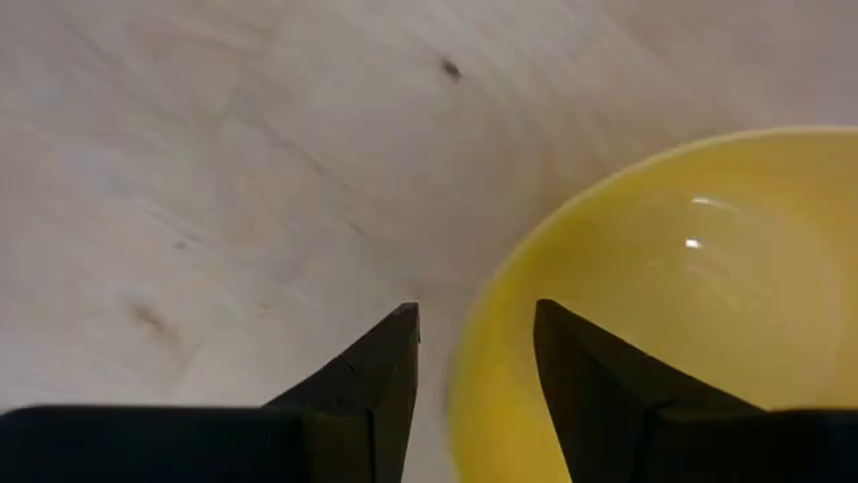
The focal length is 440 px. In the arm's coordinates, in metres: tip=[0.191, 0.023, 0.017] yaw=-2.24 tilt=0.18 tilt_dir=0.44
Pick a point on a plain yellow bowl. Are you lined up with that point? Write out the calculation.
Plain yellow bowl: at (658, 295)
Spot straight below the gripper: (477, 286)
Error right in the image ≈ 0.052 m
Error up in the image ≈ 0.000 m
Image right, in the arm's axes = (cos(yaw), sin(yaw)) = (cos(-2.24), sin(-2.24)) = (-0.620, -0.784)
Image up, in the arm's axes = (-sin(yaw), cos(yaw)) = (0.784, -0.620)
Move = error right × image right + error up × image up = 0.052 × (-0.620, -0.784) + 0.000 × (0.784, -0.620) = (-0.032, -0.041) m
New position = tip + move = (0.191, 0.023) + (-0.032, -0.041) = (0.159, -0.018) m
Distance to move = √((-0.032)² + (-0.041)²) = 0.052 m
Lined up (within 0.02 m)? 0.052 ≥ 0.02, so no
